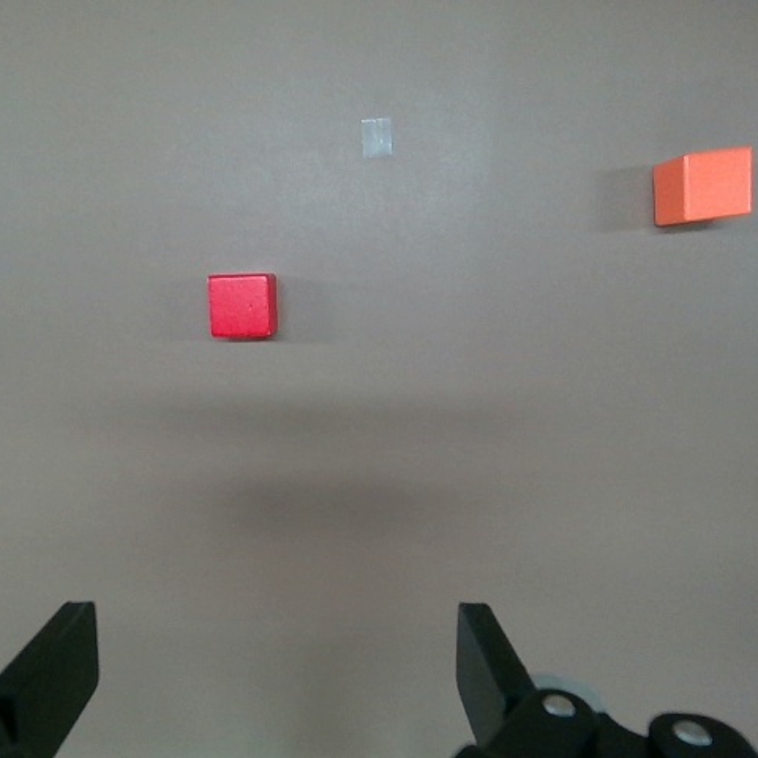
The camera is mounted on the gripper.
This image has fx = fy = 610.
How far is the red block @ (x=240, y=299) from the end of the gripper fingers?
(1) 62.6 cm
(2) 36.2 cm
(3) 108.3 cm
(2) 36.2 cm
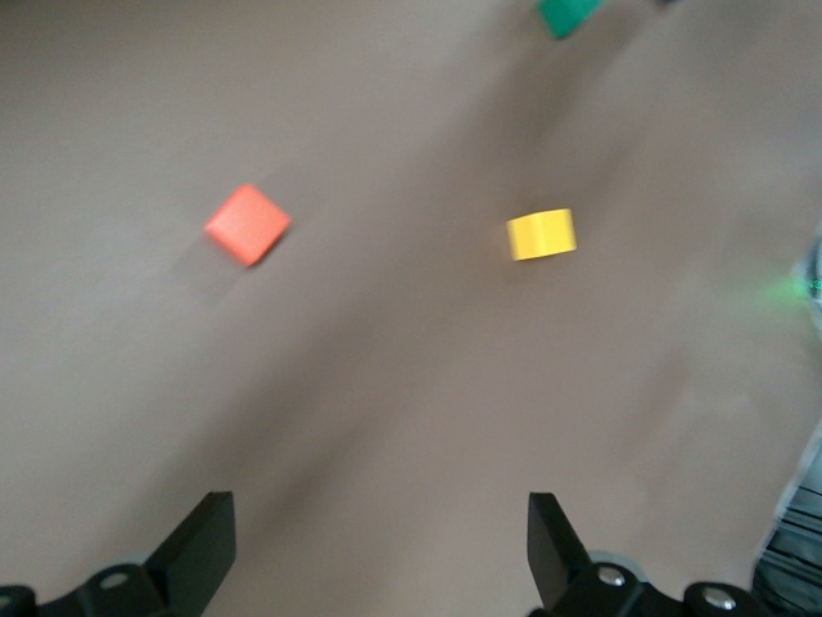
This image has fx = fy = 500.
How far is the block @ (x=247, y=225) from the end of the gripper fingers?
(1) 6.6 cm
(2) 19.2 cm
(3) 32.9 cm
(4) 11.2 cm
(3) 32.9 cm
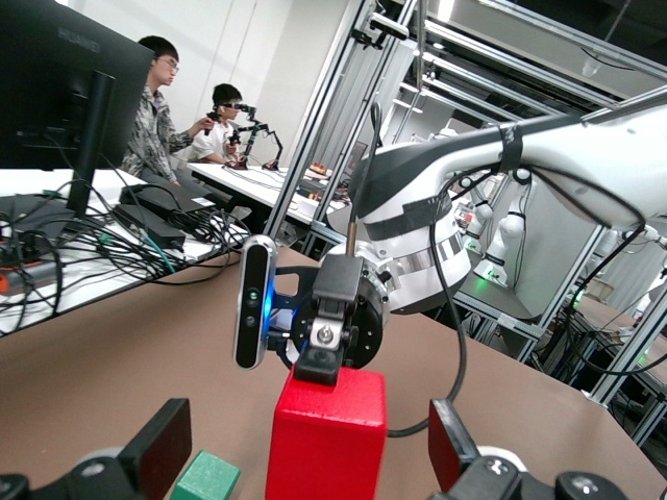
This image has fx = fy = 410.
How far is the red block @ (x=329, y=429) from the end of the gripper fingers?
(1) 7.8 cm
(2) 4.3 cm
(1) 7.8 cm
